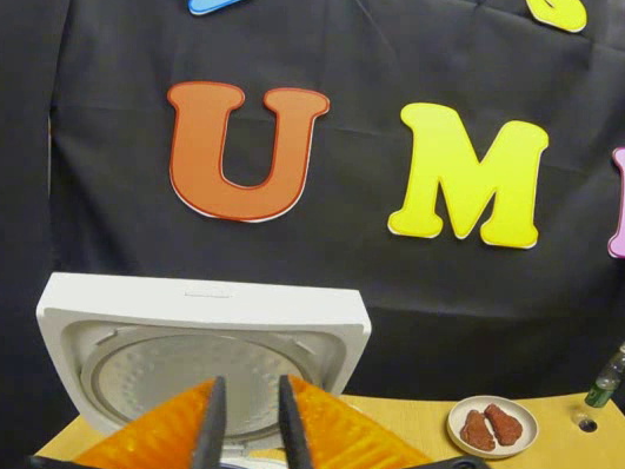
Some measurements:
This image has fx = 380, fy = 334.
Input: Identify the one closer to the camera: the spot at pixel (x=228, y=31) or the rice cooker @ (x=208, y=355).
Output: rice cooker @ (x=208, y=355)
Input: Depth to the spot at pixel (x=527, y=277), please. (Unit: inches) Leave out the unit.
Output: 27.4
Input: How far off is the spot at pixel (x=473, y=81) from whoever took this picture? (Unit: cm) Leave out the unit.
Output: 63.3
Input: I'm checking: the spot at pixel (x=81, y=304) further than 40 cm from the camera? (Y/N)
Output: N.
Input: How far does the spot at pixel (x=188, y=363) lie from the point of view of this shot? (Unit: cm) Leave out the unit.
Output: 22.9
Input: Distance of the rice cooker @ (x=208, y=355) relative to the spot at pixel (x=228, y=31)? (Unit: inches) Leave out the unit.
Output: 26.7
